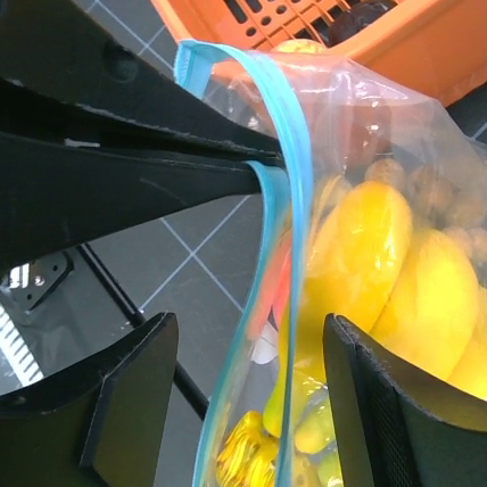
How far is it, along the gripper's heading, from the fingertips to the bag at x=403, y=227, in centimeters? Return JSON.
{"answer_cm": 2.1}

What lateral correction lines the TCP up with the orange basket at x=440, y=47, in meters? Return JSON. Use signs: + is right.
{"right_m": 0.099}

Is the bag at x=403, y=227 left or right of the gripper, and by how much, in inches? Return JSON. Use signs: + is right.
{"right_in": 2.0}

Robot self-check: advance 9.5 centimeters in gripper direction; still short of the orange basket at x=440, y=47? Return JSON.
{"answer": true}

